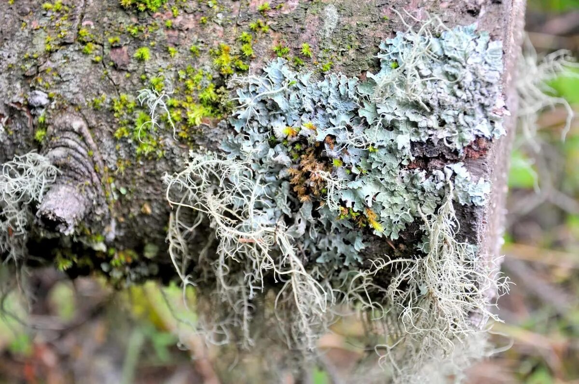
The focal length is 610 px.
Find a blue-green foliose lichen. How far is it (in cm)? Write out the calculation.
Pixel: (367, 139)
Opposite edges: (249, 192), (499, 79)
Size in pixels = sqrt((499 - 249)^2 + (192 - 79)^2) = 274 px
Physical size: about 8.4 cm
Depth = focal length * physical size / size in pixels = 610 * 8.4 / 274 = 18.7 cm
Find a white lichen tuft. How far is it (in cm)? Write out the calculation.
Pixel: (243, 246)
Opposite edges: (186, 168), (314, 345)
Size in pixels = sqrt((314 - 186)^2 + (345 - 168)^2) = 218 px
Physical size: about 7.1 cm
Depth = focal length * physical size / size in pixels = 610 * 7.1 / 218 = 19.9 cm
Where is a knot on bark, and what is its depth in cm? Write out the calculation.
Pixel: (73, 178)
Opposite edges: (71, 233), (73, 115)
Size in pixels = sqrt((73 - 71)^2 + (233 - 115)^2) = 118 px
Physical size: about 3.9 cm
Depth = focal length * physical size / size in pixels = 610 * 3.9 / 118 = 20.2 cm
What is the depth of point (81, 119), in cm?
20.1
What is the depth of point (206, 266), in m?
0.219
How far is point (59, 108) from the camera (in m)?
0.201
